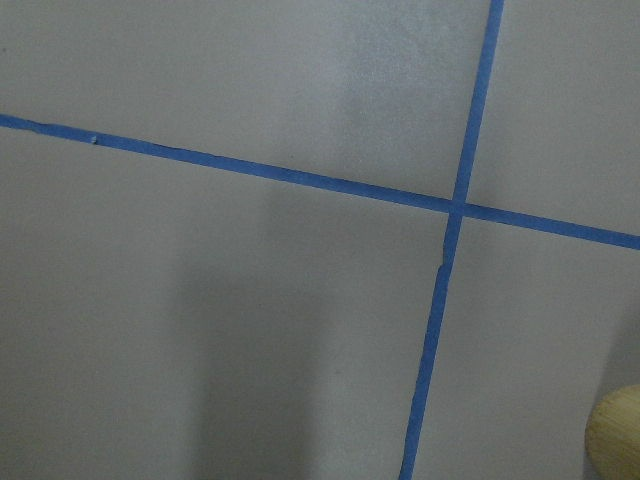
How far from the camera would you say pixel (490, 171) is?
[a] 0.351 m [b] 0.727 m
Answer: [a] 0.351 m
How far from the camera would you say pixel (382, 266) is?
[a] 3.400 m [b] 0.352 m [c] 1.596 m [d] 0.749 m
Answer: [b] 0.352 m
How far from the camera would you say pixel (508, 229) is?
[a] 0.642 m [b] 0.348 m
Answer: [b] 0.348 m
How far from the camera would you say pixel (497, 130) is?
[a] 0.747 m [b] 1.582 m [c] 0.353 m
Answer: [c] 0.353 m
